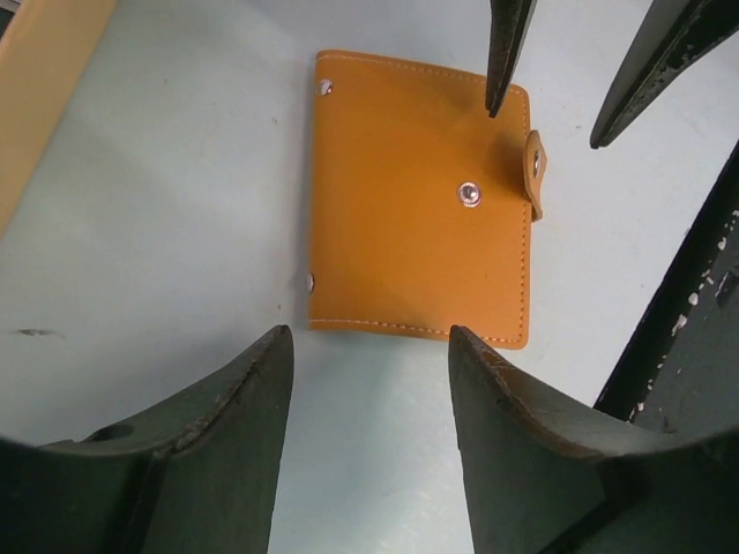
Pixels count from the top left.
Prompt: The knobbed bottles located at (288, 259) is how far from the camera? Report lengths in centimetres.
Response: No knobbed bottles in view, so I can't say.

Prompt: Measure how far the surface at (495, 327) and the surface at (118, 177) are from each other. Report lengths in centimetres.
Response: Around 13.8 centimeters

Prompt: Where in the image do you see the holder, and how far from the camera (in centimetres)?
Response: (420, 212), 17.3 centimeters

